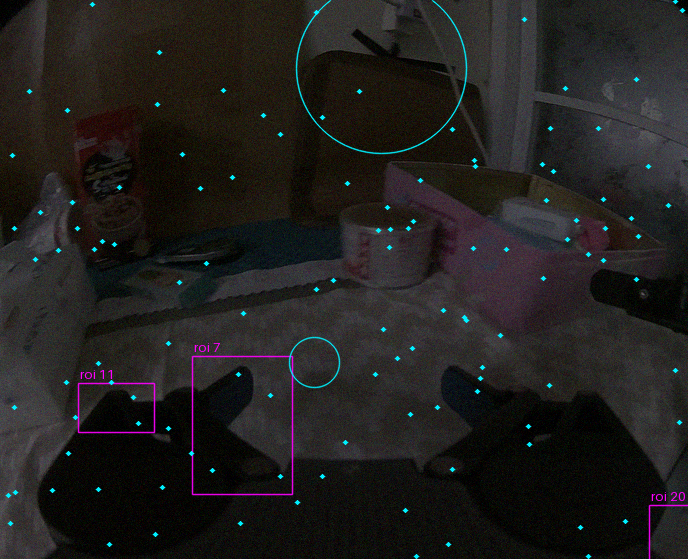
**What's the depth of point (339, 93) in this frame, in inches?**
16.2 in

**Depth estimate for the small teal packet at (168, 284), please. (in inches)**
9.7 in

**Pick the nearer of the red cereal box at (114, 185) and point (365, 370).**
Point (365, 370)

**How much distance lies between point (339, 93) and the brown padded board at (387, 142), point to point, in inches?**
4.5 in

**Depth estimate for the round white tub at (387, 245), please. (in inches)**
9.8 in

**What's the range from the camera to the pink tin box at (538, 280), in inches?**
7.7 in

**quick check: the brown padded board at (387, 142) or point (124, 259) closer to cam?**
Point (124, 259)

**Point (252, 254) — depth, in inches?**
12.7 in

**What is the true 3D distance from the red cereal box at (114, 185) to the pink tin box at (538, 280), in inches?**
16.3 in

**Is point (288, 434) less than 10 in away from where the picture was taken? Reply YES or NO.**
YES

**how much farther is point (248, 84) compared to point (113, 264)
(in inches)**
2.4 in

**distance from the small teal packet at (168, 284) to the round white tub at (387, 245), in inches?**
7.5 in

